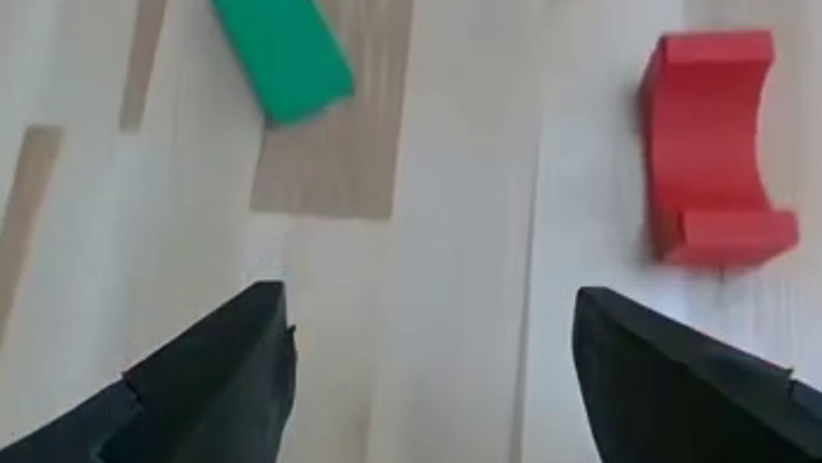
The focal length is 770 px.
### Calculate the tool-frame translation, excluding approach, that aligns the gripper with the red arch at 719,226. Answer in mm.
Right 79 millimeters and down 22 millimeters.

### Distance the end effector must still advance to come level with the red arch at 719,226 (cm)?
8.1 centimeters.

